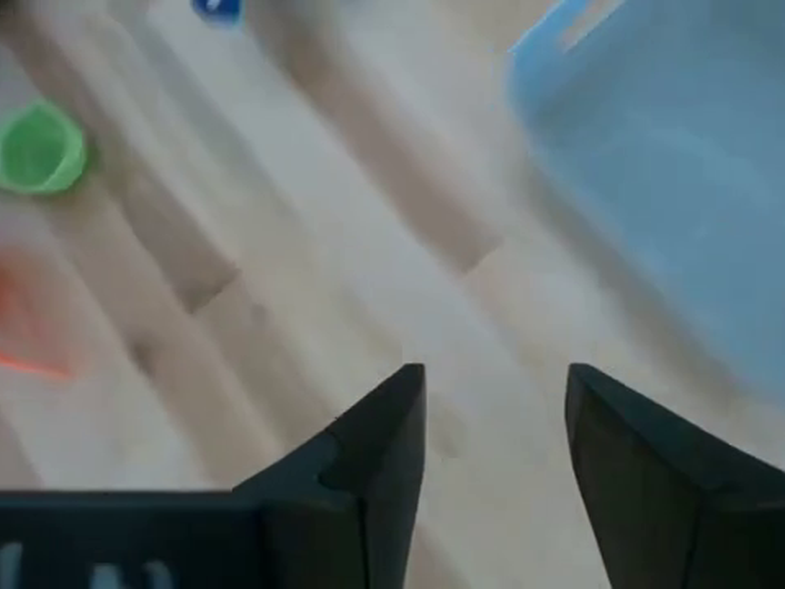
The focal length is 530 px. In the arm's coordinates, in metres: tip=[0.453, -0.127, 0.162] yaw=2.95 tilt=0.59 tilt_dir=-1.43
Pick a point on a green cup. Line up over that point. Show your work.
Green cup: pixel (22, 154)
Going straight down, the gripper lands at: (536, 397)
Error right in the picture ≈ -0.304 m
Error up in the picture ≈ 0.143 m
Picture right, in the arm's axes = (cos(yaw), sin(yaw)) = (cos(2.95), sin(2.95)) = (-0.982, 0.190)
Picture up, in the arm's axes = (-sin(yaw), cos(yaw)) = (-0.190, -0.982)
Move = error right × picture right + error up × picture up = -0.304 × (-0.982, 0.190) + 0.143 × (-0.190, -0.982) = (0.271, -0.198) m
Goal = tip + move = (0.453, -0.127) + (0.271, -0.198) = (0.724, -0.325) m
Distance to move = √(0.271² + (-0.198)²) = 0.336 m
Lined up before moving (within 0.02 m)? 0.336 ≥ 0.02, so no
